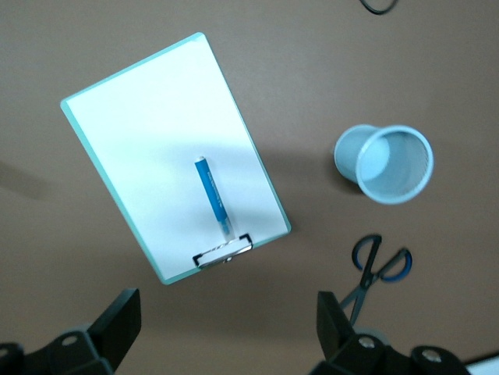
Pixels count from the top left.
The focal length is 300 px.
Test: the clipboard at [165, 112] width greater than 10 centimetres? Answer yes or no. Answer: yes
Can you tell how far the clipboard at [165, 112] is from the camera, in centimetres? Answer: 42.2 centimetres
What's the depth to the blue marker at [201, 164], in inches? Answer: 16.7 inches
